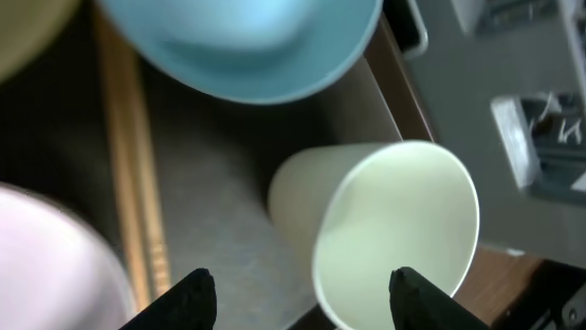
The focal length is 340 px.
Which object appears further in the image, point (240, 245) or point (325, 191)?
point (240, 245)

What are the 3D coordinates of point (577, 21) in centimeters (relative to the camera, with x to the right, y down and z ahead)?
(10.7, -5.4, 12.6)

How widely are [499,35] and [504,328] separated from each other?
246mm

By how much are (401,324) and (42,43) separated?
15.9cm

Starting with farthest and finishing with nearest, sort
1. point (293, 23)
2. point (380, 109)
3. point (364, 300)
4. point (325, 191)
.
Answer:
point (380, 109), point (293, 23), point (364, 300), point (325, 191)

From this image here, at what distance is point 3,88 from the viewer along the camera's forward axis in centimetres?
14.5

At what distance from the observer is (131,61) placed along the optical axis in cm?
15.9

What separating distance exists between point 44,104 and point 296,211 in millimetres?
119

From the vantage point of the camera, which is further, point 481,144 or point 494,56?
point 481,144

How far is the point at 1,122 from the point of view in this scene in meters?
0.146

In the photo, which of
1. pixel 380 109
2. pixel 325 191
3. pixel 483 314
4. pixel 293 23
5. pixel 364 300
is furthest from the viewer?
pixel 483 314

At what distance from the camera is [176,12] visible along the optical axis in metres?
0.164

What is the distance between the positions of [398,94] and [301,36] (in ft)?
0.242

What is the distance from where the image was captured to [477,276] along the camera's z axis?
0.876 ft

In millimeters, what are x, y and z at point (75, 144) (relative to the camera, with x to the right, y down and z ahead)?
(-99, -9, 157)

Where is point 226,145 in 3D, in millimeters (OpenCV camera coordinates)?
(-35, -10, 182)

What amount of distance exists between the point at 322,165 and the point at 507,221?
0.145 m

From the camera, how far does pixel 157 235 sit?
17.1 cm

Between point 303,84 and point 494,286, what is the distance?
24.6cm

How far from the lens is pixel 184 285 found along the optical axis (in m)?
0.081

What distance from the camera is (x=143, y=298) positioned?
6.78 inches

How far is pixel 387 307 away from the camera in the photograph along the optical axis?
0.144 metres

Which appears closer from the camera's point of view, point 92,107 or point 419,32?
point 92,107
